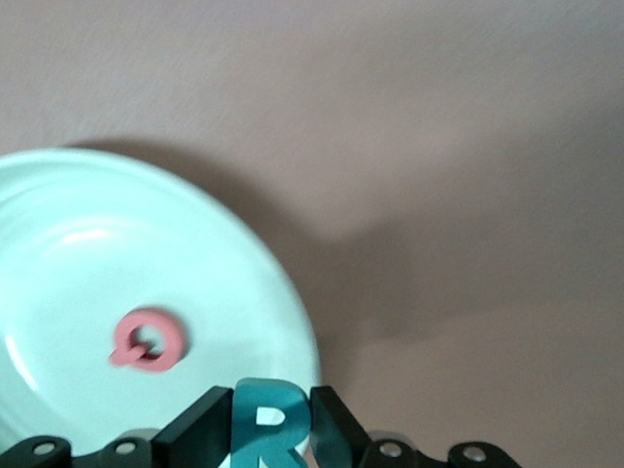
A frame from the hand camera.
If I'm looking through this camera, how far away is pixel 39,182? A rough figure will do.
20 cm.
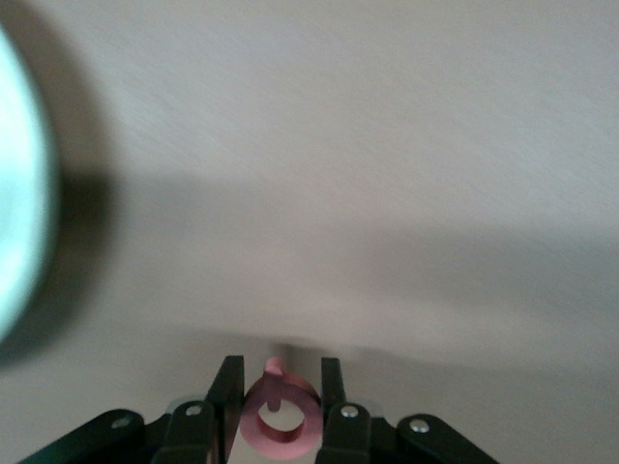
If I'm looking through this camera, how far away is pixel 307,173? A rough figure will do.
17 cm.
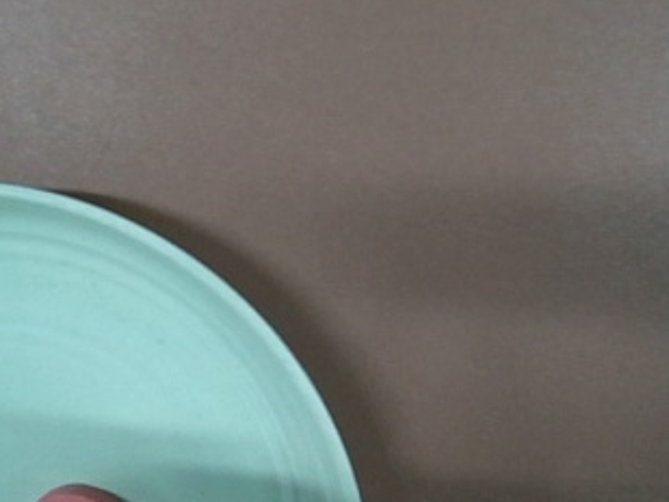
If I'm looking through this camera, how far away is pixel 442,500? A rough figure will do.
23 cm.
